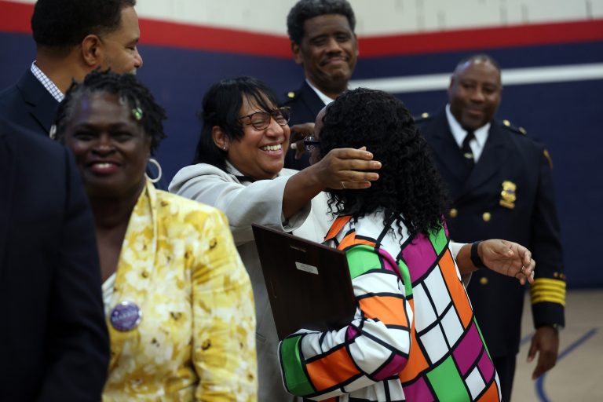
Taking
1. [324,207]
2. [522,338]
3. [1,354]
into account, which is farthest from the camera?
[522,338]

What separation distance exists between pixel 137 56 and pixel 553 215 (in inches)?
85.8

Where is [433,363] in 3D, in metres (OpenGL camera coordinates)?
(0.31, -0.38, -2.10)

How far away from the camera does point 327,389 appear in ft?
6.84

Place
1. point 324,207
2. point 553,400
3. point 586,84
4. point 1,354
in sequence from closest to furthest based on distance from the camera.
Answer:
point 1,354
point 324,207
point 553,400
point 586,84

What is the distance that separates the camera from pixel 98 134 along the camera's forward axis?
1889mm

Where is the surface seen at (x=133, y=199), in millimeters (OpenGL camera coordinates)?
(-359, 4, -1905)

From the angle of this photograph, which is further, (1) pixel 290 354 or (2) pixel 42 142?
(1) pixel 290 354

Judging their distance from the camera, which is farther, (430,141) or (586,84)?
(586,84)

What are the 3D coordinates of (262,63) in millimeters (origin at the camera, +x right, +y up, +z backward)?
(-370, 1306, -8531)

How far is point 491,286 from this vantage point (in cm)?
402

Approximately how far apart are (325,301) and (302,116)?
1515 mm

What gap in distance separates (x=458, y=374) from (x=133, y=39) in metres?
1.39

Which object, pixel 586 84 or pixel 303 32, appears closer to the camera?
pixel 303 32

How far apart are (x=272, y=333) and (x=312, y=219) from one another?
1.20ft

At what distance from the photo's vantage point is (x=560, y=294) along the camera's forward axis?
3904 mm

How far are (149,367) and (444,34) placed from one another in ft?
25.5

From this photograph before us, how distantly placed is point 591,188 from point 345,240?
7.30 metres

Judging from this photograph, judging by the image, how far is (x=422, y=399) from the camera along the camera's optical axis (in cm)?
207

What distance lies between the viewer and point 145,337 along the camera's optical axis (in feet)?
5.73

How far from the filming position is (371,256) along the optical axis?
2043 millimetres

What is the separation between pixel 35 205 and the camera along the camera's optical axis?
62.4 inches

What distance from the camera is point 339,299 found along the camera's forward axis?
207 centimetres
